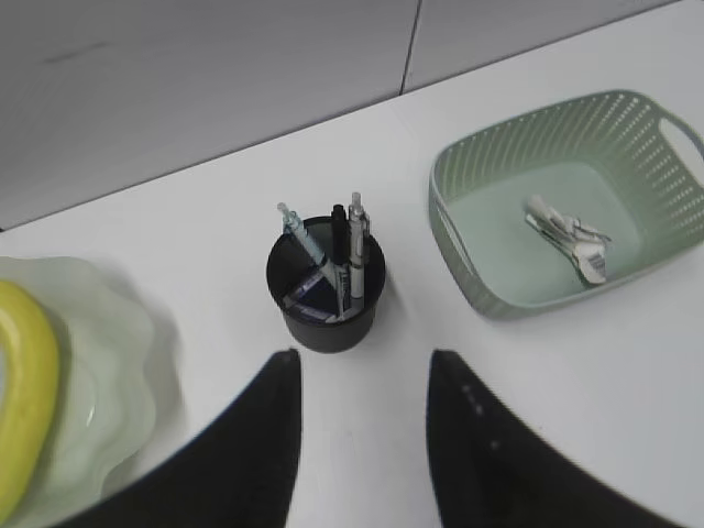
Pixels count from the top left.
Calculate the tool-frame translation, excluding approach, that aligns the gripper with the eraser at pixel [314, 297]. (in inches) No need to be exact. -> Move 1 in left and 4 in down.
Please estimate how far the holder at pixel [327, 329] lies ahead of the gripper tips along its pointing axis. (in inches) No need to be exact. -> Roughly 9 in ahead of the tips.
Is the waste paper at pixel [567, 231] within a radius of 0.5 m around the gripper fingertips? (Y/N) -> Y
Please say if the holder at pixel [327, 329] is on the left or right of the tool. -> Hmm, left.
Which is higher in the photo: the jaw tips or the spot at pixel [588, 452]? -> The jaw tips are higher in the photo.
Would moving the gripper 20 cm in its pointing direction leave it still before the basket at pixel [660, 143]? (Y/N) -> Y
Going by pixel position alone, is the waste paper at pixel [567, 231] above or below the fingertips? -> In the image, the waste paper at pixel [567, 231] is above the fingertips.
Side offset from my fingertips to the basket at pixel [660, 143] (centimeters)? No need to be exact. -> 25 cm right.
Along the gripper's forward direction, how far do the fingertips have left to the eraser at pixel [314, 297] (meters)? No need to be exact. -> I'd say 0.25 m.
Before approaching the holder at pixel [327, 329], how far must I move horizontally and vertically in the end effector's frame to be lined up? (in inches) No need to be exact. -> Move 1 in left and 5 in down.
